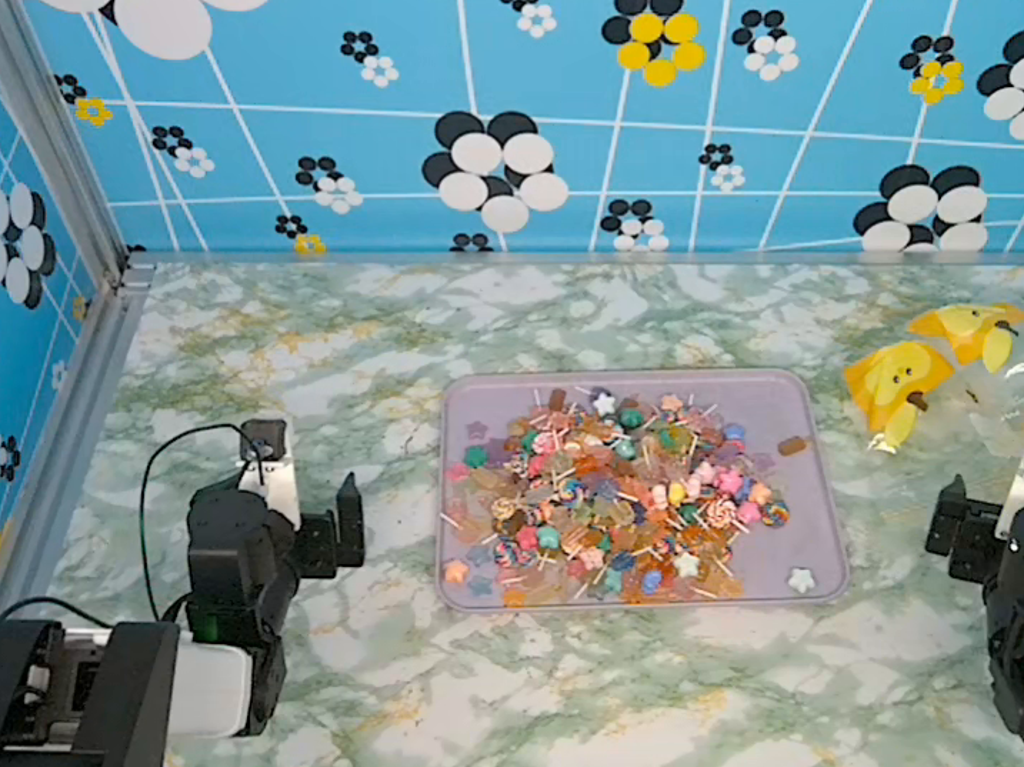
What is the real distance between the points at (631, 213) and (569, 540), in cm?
43.7
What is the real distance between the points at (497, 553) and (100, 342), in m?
0.549
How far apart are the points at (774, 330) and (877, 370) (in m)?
0.142
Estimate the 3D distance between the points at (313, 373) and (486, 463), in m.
0.230
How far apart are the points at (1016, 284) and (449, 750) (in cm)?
81.1
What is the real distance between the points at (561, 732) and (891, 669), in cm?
29.5
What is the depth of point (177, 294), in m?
1.203
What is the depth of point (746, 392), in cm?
111.1
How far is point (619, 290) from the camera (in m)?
1.206
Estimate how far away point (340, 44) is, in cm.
105.7
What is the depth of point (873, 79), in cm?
109.1
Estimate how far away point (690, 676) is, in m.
0.915
